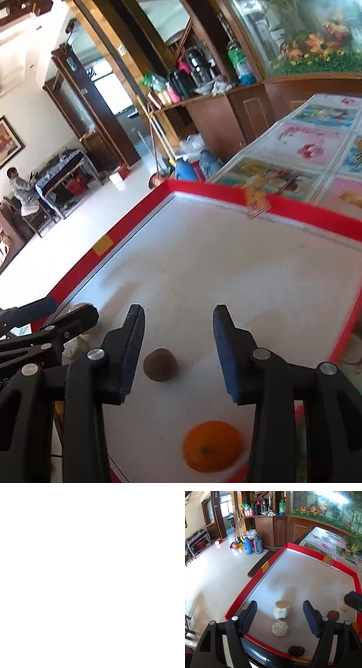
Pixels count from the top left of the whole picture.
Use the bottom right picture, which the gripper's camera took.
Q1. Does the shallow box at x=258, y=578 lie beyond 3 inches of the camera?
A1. yes

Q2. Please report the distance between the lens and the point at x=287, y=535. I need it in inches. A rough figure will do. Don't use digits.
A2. fifty-five inches

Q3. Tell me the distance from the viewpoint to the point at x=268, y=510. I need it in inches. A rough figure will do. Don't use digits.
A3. forty-five inches

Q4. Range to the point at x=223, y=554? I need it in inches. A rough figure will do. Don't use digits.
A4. seventy-one inches

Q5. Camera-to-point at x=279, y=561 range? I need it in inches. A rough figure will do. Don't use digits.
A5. nine inches

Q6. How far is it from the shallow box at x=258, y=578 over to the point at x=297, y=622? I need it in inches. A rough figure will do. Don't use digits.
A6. five inches

